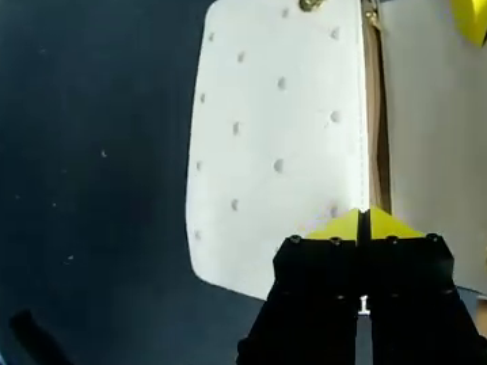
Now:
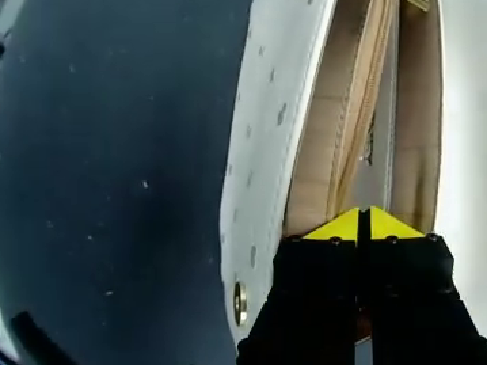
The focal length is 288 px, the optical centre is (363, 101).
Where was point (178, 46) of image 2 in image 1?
[138, 34]
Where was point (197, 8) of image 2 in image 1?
[155, 1]
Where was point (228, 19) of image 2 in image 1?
[181, 11]
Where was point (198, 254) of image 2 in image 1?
[152, 220]
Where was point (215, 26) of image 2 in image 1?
[170, 17]
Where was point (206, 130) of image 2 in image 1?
[160, 109]
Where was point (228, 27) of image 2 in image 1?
[181, 18]
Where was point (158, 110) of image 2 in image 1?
[119, 90]
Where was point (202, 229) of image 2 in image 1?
[155, 197]
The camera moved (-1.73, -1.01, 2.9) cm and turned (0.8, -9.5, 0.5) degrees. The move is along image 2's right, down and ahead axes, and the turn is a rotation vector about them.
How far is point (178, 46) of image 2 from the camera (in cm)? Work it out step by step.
Same point in image 1: (138, 34)
Lens distortion: too large to triangulate
Estimated depth: about 17.0 cm
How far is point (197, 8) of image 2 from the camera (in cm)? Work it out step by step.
Same point in image 1: (155, 1)
Lens distortion: too large to triangulate
Estimated depth: about 18.2 cm
